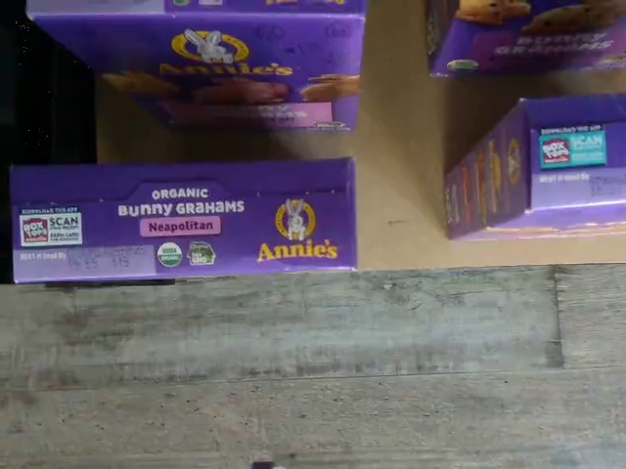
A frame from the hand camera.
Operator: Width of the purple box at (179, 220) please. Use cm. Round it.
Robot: Best guess: 4 cm.
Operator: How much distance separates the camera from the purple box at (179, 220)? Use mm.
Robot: Looks like 231 mm.
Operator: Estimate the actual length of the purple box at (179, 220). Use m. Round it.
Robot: It comes to about 0.13 m.
